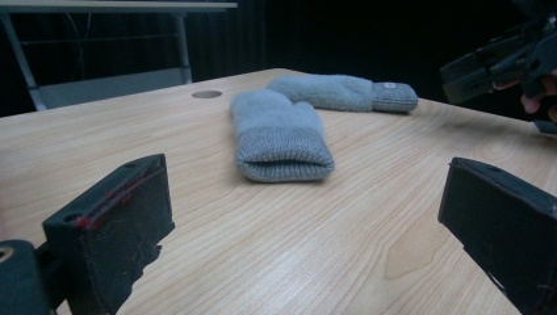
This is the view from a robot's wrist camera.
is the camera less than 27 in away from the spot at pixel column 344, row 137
yep

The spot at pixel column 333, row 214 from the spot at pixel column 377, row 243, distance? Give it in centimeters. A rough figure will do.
I'd say 4 cm.

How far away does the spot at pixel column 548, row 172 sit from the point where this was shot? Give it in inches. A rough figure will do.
Around 10 in.

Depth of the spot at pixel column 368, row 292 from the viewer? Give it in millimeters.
I'd estimate 150 mm.

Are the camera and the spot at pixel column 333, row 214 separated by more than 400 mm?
nope

